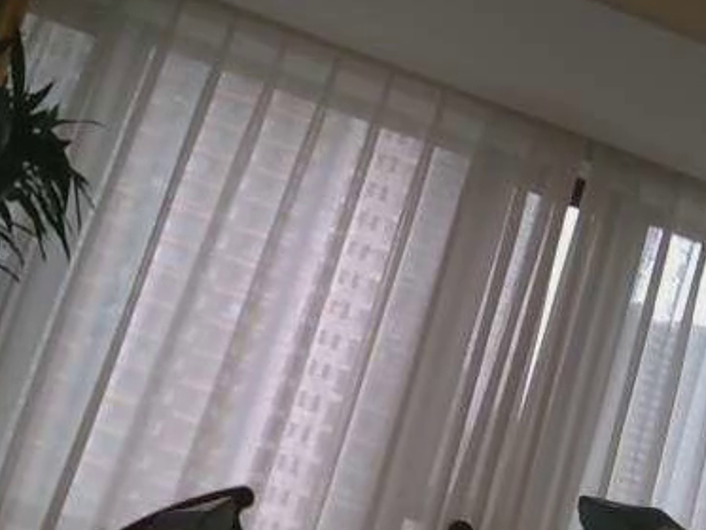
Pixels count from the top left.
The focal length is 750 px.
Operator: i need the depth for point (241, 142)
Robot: 2.56m
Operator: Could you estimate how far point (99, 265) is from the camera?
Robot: 2.43m
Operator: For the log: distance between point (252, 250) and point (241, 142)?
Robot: 0.37m
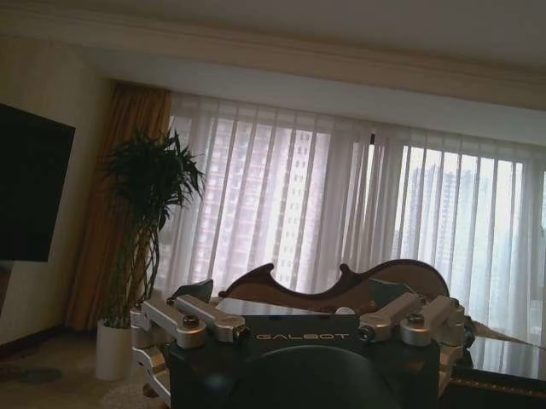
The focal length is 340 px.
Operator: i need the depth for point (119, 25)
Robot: 2.36m
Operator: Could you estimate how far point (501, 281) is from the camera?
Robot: 3.10m
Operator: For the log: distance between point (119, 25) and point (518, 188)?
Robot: 3.71m
